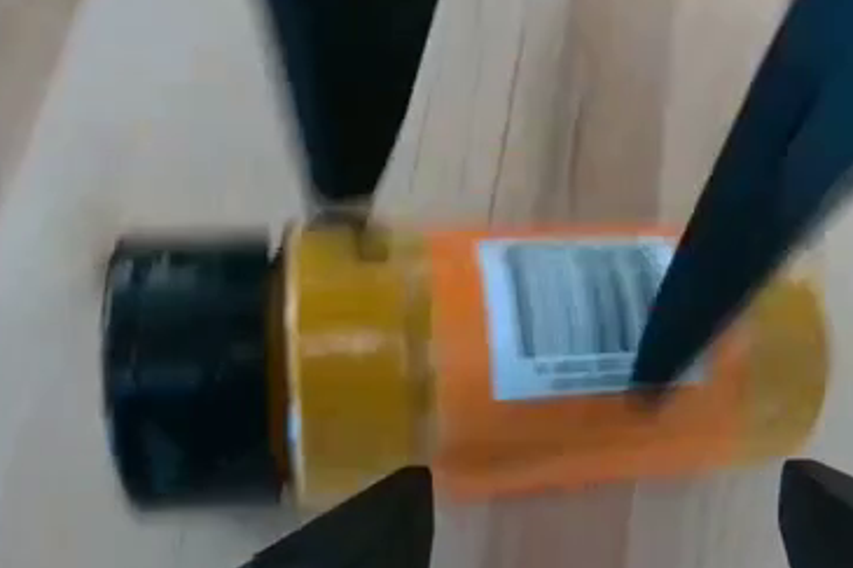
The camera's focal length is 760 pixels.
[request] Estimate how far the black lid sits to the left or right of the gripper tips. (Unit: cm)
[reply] left: 5.9
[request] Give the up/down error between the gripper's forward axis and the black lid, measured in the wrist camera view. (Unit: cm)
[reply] up: 1.9
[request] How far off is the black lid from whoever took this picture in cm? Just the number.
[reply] 10.7
